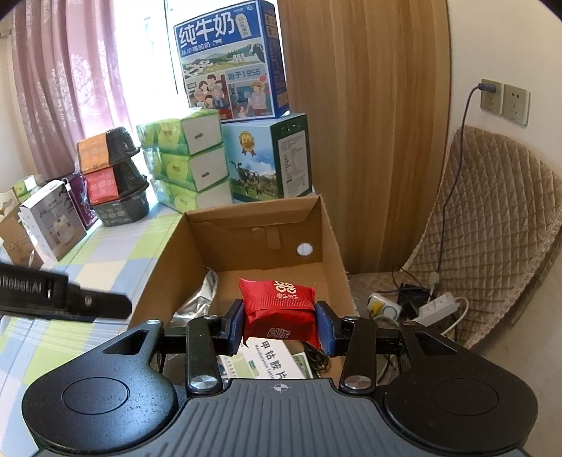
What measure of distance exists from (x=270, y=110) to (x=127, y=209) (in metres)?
0.445

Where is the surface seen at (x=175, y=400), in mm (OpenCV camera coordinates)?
(-24, 36, 49)

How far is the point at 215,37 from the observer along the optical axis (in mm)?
422

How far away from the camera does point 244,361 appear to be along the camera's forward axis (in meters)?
0.259

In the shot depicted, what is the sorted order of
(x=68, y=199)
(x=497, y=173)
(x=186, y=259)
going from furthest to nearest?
(x=68, y=199), (x=497, y=173), (x=186, y=259)

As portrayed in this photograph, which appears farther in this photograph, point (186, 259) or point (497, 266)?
point (497, 266)

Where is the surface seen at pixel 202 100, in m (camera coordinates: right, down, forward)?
(-0.182, -0.333, 0.530)

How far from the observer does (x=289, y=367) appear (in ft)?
0.839

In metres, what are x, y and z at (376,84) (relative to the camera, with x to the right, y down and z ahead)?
(0.256, -0.422, 0.573)

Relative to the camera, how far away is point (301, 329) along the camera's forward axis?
12.9cm

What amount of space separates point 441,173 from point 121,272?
96.0cm

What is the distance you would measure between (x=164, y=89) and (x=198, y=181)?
129.7cm

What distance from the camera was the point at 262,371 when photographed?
0.247 meters

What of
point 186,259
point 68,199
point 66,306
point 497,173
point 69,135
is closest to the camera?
point 66,306

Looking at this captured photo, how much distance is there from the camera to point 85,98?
43.18 inches

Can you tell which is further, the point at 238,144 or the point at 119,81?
the point at 119,81

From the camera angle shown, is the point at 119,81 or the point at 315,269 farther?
the point at 119,81

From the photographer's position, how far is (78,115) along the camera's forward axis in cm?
113.4

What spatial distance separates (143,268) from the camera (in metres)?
0.493

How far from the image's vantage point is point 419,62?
524mm

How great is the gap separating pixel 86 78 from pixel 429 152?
5.995ft

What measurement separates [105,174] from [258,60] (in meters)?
0.460

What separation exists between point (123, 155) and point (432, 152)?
88.5 cm
